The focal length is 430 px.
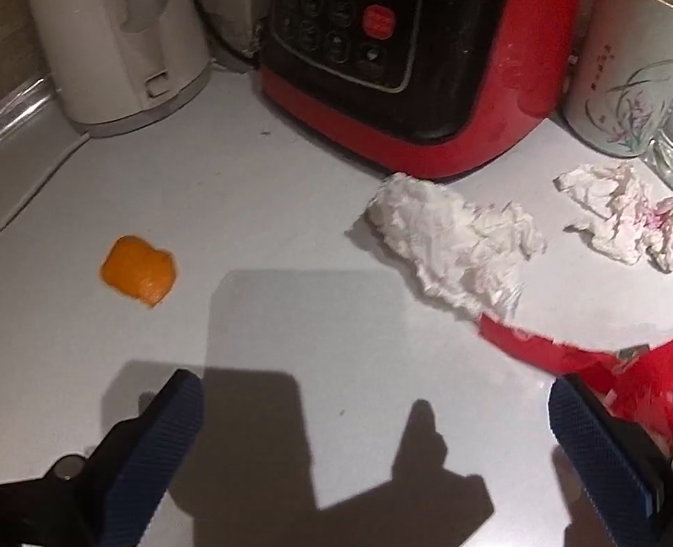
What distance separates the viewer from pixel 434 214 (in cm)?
19.7

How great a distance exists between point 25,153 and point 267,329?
0.321 meters

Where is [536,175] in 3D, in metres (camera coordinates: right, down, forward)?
(0.137, -0.067, 0.267)

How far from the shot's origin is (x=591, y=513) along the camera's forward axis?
15.0cm

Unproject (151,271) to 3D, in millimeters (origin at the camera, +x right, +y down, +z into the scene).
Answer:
(-106, -1, 229)

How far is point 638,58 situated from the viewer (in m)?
0.205

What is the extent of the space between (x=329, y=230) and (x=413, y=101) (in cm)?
8.8

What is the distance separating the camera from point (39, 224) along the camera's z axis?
0.266 metres

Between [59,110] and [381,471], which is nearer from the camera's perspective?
[381,471]

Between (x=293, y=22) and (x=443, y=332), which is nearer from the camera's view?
(x=443, y=332)

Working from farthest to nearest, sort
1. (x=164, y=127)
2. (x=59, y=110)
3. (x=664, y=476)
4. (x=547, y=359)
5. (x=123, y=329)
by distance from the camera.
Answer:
(x=59, y=110) > (x=164, y=127) > (x=123, y=329) > (x=547, y=359) > (x=664, y=476)

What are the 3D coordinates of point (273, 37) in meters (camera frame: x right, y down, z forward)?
(-0.048, -0.166, 0.268)

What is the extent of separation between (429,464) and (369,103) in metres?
0.194

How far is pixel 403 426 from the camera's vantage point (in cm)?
18.3

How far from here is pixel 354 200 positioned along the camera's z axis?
0.850 ft

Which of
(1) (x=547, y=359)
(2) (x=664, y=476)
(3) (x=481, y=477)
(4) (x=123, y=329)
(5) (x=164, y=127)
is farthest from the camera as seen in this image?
(5) (x=164, y=127)

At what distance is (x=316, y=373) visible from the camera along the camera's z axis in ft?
0.658

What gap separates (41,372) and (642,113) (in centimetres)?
43.0

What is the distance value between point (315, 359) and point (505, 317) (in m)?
0.097

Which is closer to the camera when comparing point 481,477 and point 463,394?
point 481,477

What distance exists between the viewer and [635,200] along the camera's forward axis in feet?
0.757

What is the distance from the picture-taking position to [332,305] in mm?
220

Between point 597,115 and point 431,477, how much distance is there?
0.893 ft
